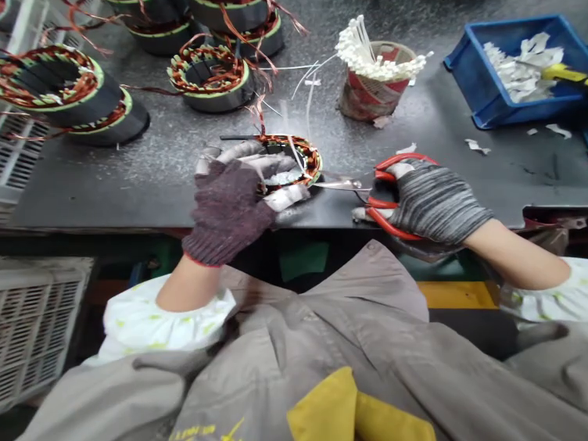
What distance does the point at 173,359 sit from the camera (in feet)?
0.787

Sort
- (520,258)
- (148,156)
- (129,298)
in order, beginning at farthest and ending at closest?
(148,156)
(129,298)
(520,258)

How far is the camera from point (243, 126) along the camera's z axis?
0.377m

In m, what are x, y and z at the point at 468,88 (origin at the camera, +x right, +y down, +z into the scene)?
(0.273, -0.274, 0.361)

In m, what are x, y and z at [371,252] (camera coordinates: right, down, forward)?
(0.165, 0.089, 0.536)

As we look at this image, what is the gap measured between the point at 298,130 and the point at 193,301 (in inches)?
12.89

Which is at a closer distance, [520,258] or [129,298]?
[520,258]

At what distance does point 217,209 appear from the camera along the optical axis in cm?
23.0

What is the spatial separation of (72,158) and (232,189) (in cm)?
34.2

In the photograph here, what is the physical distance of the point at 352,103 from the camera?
1.089ft

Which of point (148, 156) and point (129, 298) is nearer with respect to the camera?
point (129, 298)

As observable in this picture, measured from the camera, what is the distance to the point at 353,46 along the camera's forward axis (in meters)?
0.251

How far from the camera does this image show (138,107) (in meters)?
0.396

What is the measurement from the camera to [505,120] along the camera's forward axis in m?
0.329

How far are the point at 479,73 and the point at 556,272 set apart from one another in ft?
1.165

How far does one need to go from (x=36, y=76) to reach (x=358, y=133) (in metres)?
0.447

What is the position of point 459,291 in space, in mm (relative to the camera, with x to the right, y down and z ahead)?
(653, 364, 1006)

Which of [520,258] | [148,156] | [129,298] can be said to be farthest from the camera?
[148,156]

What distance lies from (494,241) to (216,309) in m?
0.313

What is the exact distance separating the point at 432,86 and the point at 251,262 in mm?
726

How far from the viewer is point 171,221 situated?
35.4cm

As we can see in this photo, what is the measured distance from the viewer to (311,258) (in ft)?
2.442
